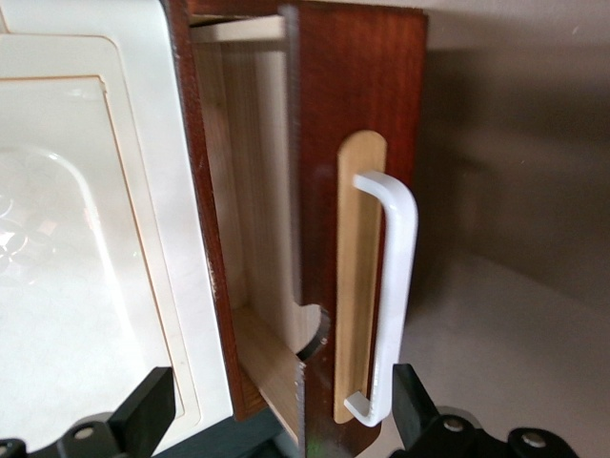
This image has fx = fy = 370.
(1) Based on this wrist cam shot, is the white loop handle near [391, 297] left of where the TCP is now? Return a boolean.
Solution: False
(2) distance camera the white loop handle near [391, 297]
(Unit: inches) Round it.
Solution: 8 inches.
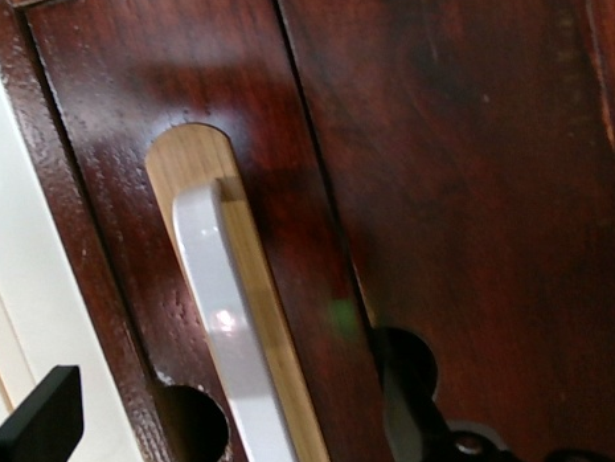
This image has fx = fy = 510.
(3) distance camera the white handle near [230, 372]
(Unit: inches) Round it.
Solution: 6 inches.
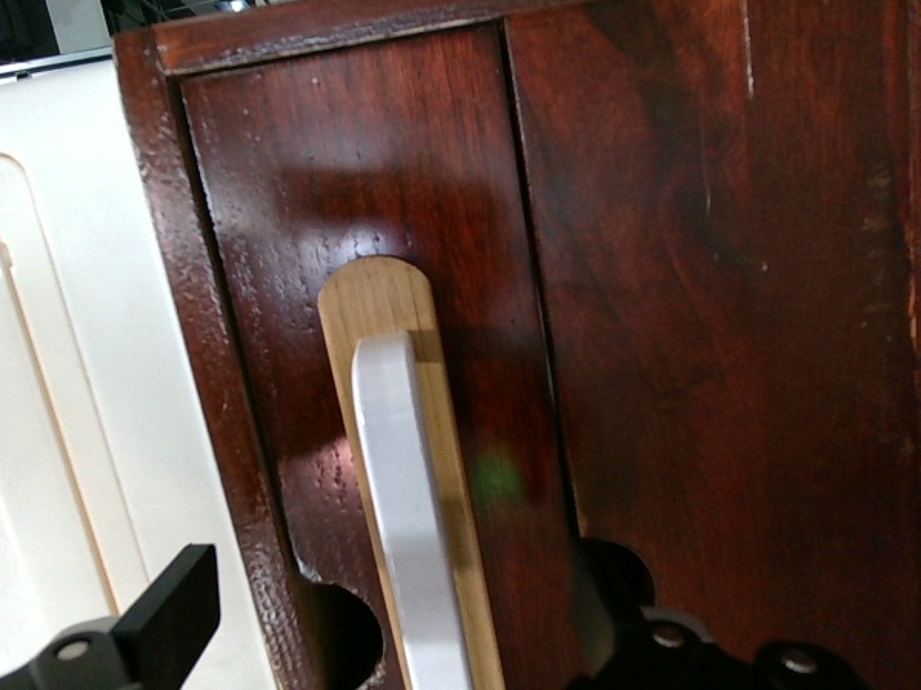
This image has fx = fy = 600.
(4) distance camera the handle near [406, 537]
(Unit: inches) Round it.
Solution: 5 inches.
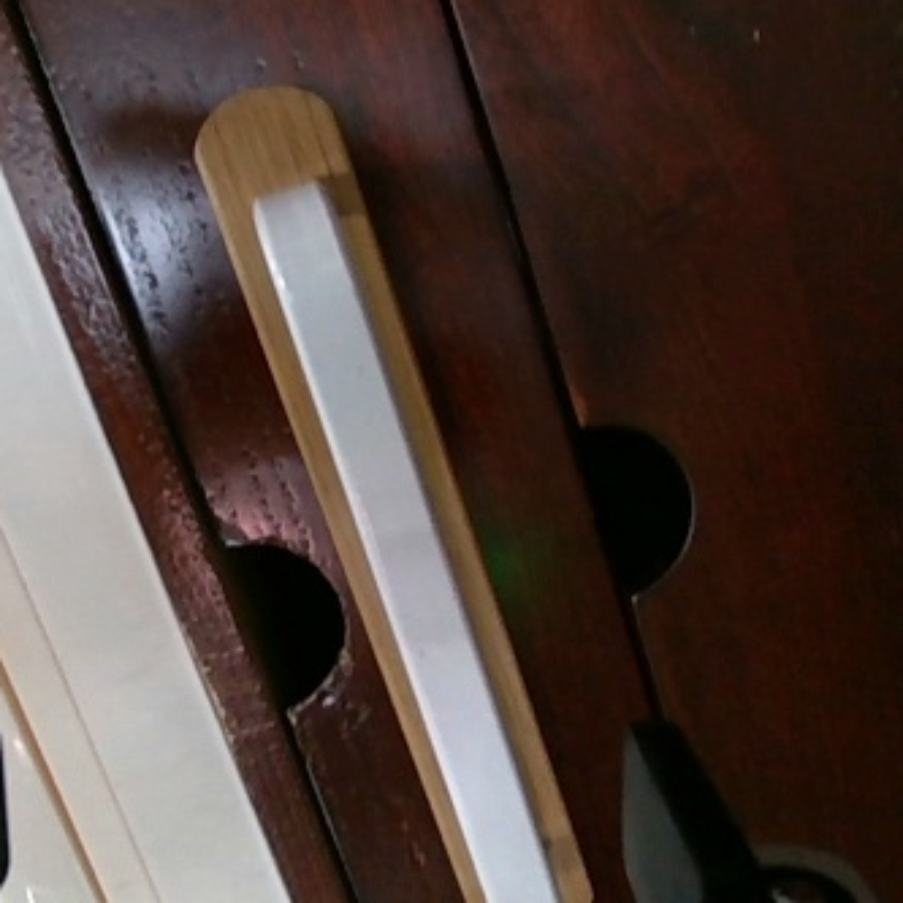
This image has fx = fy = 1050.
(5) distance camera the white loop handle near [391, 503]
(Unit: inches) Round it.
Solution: 8 inches.
